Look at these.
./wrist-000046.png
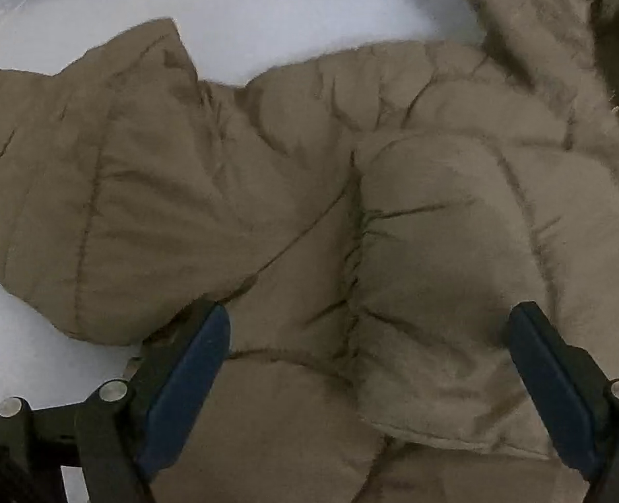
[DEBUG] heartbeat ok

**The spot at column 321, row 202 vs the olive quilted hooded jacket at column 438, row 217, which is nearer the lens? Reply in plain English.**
Looks like the olive quilted hooded jacket at column 438, row 217.

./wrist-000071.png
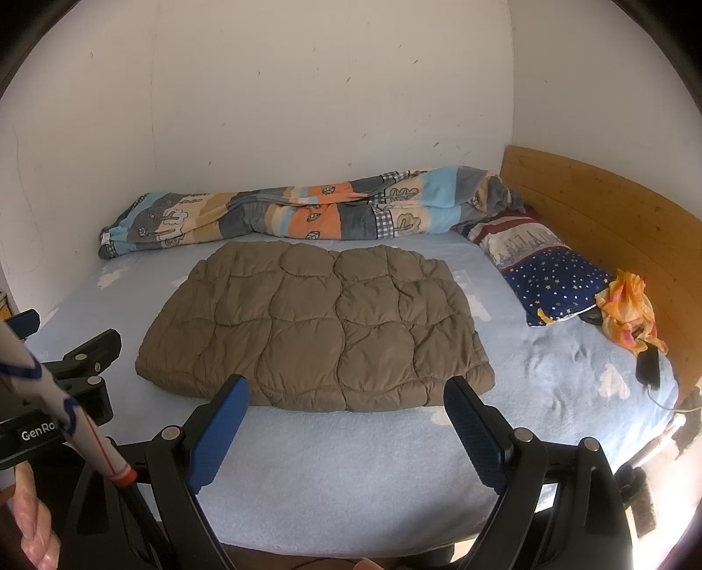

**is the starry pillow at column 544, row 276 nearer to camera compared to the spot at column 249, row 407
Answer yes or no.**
no

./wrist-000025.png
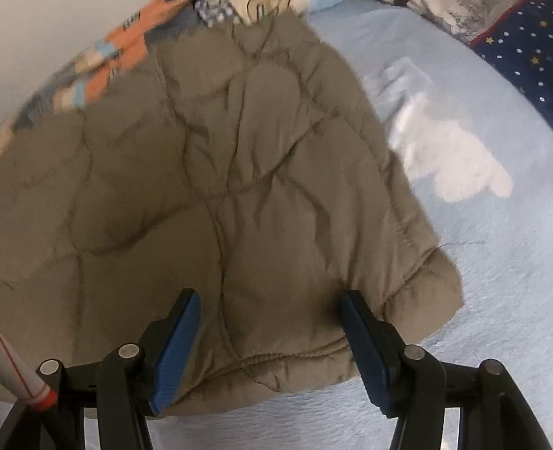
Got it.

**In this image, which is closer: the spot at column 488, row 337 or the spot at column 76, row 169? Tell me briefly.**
It's the spot at column 488, row 337.

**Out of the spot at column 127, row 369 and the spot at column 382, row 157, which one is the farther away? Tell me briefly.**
It's the spot at column 382, row 157.

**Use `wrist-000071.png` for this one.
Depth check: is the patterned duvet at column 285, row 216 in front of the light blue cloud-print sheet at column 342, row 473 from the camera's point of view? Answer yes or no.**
no

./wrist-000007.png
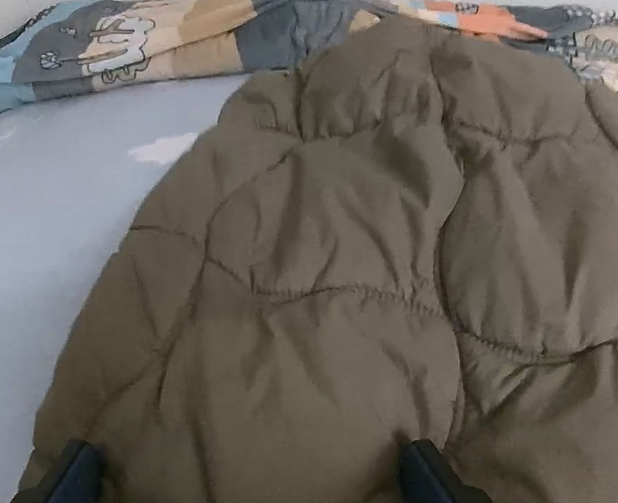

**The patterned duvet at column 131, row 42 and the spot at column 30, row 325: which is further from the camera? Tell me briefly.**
That would be the patterned duvet at column 131, row 42.

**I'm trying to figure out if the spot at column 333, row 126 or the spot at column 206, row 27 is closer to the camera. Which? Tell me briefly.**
The spot at column 333, row 126 sits closer.

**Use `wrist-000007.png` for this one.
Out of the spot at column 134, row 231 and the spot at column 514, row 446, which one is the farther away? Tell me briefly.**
I'd go with the spot at column 134, row 231.

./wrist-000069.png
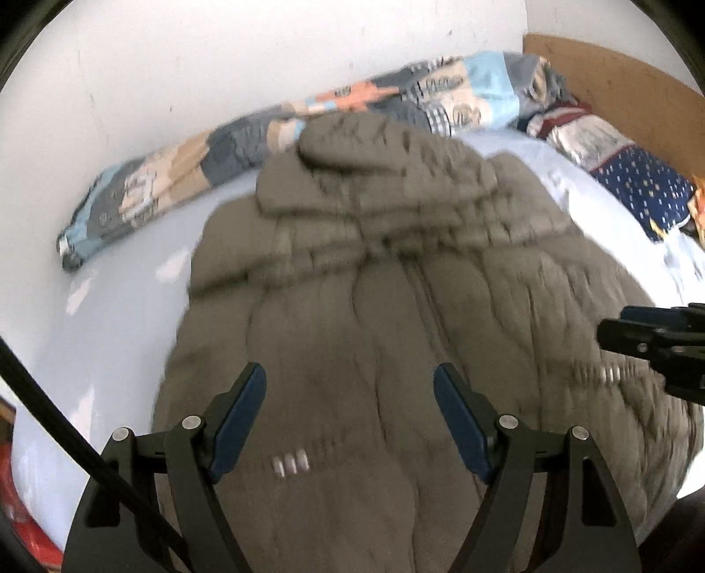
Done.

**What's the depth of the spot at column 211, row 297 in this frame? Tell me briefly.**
I'd estimate 250 mm.

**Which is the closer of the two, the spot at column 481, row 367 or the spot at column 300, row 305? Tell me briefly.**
The spot at column 481, row 367 is in front.

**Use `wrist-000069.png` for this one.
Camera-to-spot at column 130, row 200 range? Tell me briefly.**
Roughly 524 mm from the viewpoint.

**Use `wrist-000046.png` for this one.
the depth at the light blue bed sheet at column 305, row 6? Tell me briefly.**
Approximately 312 mm.

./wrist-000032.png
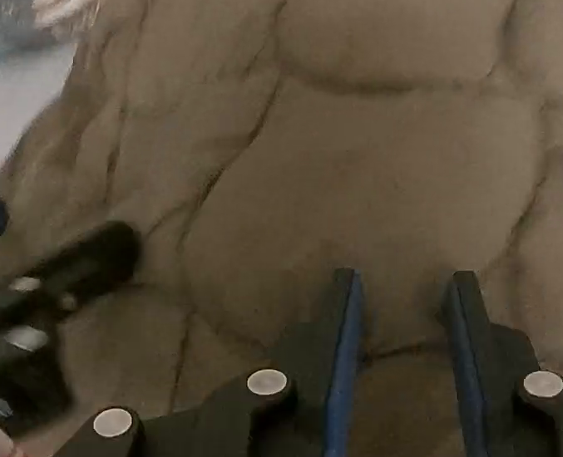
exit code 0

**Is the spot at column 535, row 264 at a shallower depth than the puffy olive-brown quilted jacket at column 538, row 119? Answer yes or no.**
yes

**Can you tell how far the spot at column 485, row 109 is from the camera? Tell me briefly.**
I'd say 161 mm.

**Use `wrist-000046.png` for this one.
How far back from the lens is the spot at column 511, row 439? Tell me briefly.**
Estimated at 108 mm.

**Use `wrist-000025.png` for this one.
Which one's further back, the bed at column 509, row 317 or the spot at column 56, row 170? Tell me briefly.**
My answer is the spot at column 56, row 170.

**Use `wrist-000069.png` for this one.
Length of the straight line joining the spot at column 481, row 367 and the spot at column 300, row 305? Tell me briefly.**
149 mm or so.

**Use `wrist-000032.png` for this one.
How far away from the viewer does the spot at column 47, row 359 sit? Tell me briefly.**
It's 107 mm away.

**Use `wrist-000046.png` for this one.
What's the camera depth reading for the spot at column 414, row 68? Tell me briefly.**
It's roughly 230 mm from the lens.

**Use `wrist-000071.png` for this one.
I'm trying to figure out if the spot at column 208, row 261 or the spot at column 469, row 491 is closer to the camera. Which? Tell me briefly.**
The spot at column 469, row 491 is nearer the lens.

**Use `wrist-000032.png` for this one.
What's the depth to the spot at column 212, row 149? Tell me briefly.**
The spot at column 212, row 149 sits about 185 mm away.

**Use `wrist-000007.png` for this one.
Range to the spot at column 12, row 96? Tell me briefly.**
It's 634 mm away.

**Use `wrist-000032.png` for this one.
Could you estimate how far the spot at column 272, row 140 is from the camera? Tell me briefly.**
About 175 mm from the camera.

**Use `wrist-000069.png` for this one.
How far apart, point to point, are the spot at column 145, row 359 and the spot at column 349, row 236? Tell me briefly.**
About 293 mm.

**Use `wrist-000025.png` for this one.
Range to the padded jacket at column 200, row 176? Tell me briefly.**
Maybe 170 mm.

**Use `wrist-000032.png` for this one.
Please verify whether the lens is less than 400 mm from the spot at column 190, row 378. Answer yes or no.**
yes

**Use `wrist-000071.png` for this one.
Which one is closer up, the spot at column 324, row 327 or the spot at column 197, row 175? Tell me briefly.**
The spot at column 324, row 327.

